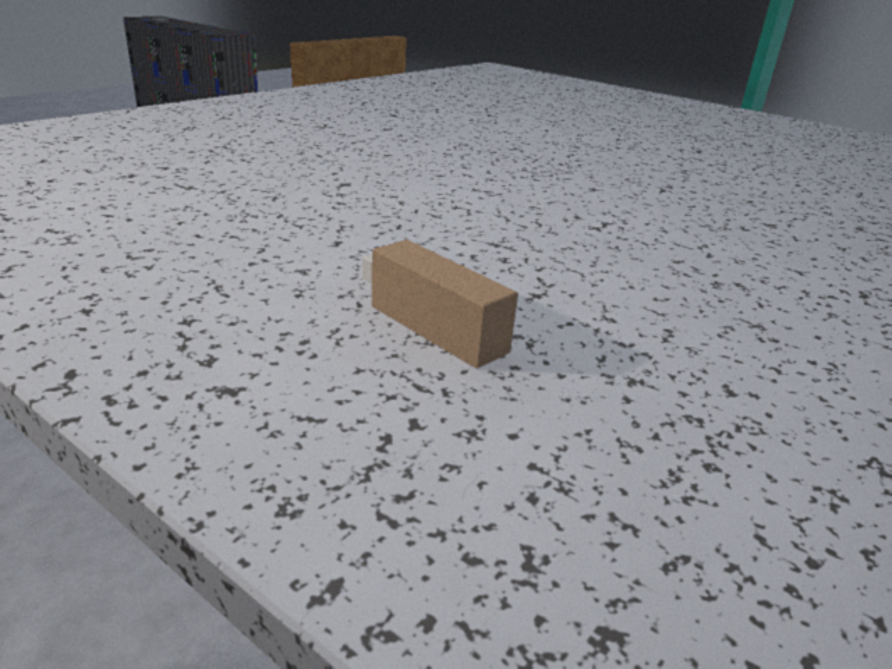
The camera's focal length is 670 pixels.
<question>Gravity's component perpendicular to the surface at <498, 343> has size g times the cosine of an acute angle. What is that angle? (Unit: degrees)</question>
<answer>90</answer>
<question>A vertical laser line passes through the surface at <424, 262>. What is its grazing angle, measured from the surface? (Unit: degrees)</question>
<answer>90</answer>
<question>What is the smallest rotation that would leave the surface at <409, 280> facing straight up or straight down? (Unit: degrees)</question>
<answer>90</answer>
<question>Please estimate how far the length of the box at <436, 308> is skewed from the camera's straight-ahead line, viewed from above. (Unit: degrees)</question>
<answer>46</answer>
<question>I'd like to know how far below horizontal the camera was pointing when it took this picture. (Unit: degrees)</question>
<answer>30</answer>
